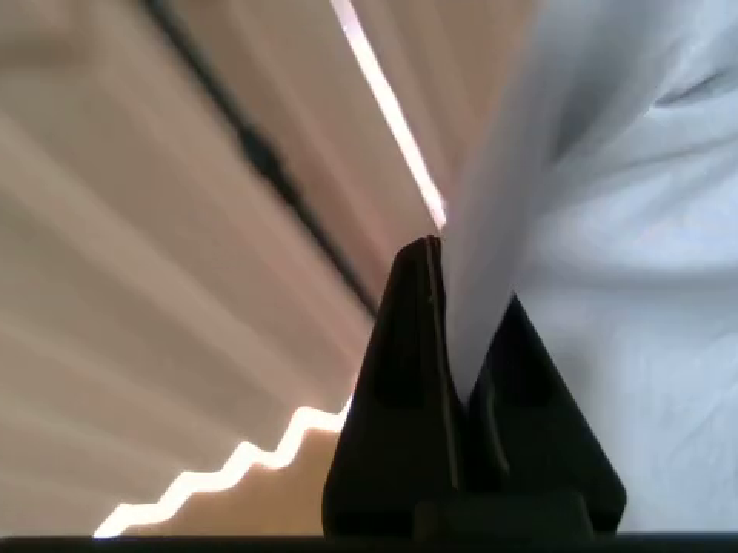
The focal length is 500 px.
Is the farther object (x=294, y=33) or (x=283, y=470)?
(x=283, y=470)

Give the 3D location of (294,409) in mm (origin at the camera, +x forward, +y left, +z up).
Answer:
(1222, 175, -319)

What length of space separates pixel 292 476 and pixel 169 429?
336mm

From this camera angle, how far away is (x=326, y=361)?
44.87 inches

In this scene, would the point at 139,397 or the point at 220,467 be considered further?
the point at 220,467

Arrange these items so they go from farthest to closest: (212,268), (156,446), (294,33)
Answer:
(156,446), (212,268), (294,33)

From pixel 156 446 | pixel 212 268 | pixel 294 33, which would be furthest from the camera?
pixel 156 446

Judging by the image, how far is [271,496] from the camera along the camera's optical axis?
1.275 metres

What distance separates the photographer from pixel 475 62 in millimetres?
726

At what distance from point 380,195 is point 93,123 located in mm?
420

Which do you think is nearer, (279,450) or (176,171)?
(176,171)

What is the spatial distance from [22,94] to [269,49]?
0.925 ft

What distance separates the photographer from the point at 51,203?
2.234 feet

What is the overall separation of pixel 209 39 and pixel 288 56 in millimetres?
97

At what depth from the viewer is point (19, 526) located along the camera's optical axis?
3.849 feet

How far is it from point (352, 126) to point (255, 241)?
0.252m

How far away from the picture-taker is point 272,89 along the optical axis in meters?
0.704

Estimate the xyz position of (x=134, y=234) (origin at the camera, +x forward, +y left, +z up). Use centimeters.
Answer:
(74.0, 33.0, 6.0)

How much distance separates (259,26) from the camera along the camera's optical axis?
2.095ft

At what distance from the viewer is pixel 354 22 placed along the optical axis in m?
0.623

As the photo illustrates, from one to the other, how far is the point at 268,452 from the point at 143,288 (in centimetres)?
67.6

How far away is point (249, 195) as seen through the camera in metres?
0.771

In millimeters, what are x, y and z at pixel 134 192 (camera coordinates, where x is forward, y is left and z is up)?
(706, 315, 113)
